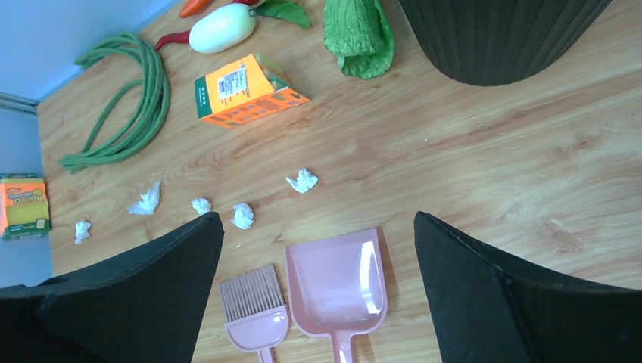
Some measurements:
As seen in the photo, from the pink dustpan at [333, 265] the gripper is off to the left.
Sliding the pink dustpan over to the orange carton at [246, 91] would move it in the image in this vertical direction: up.
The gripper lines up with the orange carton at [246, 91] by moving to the left.
